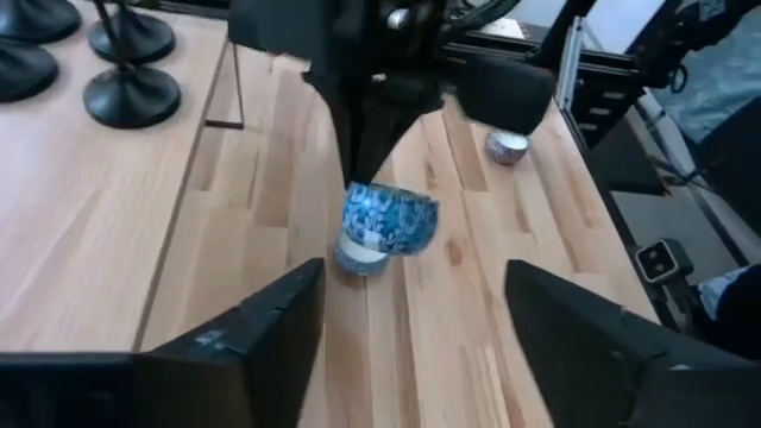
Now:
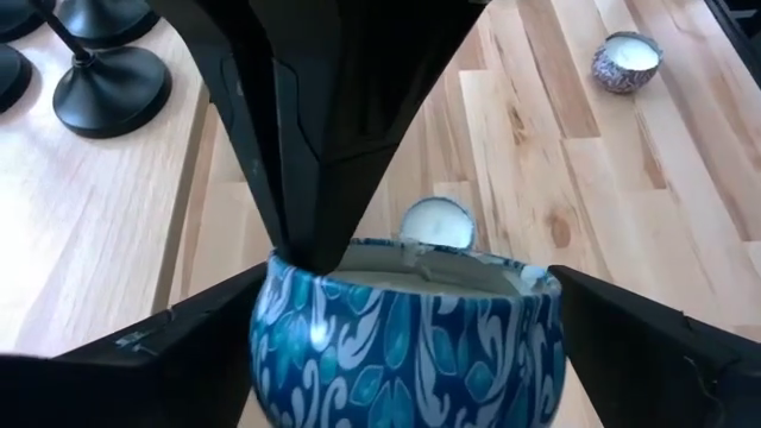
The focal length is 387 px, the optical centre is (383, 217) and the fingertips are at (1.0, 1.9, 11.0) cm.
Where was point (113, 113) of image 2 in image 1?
[133, 113]
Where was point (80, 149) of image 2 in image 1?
[101, 133]
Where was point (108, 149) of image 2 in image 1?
[125, 136]
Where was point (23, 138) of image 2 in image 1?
[51, 118]
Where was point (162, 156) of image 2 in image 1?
[171, 149]
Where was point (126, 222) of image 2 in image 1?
[139, 193]
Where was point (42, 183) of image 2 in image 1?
[67, 153]
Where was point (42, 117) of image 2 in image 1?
[68, 105]
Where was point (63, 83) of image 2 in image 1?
[97, 83]
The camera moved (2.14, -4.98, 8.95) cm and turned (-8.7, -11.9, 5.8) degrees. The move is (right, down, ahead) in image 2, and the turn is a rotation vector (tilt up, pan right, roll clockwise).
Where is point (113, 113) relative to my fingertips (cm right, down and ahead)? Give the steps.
In image 1: (133, 113)
Lens distortion: small
Without the rotation = (133, 113) rotated by (8.7, 11.9, -5.8) degrees = (215, 83)
Disparity in x = 215 - 113 = 102 px
Pixels from centre = 215 - 383 = -168 px
Depth = (focal length * move right - pixels from centre * move ahead) / disparity = (387 * 2.14 - (-168) * 8.95) / 102 = (828.18 - (-1503.6)) / 102 = 2331.78 / 102 = 22.9 cm
Right of the camera ~ -16.2 cm
Down from the camera ~ -6.2 cm
From the fingertips = (right, down, depth) - fingertips = (-16.2, -6.2, 22.9) - (1.0, 1.9, 11.0) = (-17.2, -8.1, 11.9) cm
Would the fingertips close on that exact spot? no
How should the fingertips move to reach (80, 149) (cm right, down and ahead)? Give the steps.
In image 1: (101, 133)
Lens distortion: small
Without the rotation = (101, 133) rotated by (8.7, 11.9, -5.8) degrees = (193, 106)
Disparity in x = 193 - 80 = 113 px
Pixels from centre = 193 - 383 = -190 px
Depth = (focal length * move right - pixels from centre * move ahead) / disparity = (387 * 2.14 - (-190) * 8.95) / 113 = (828.18 - (-1700.5)) / 113 = 2528.68 / 113 = 22.4 cm
Right of the camera ~ -17.8 cm
Down from the camera ~ -4.0 cm
From the fingertips = (right, down, depth) - fingertips = (-17.8, -4.0, 22.4) - (1.0, 1.9, 11.0) = (-18.8, -5.9, 11.4) cm
Would the fingertips close on that exact spot? no
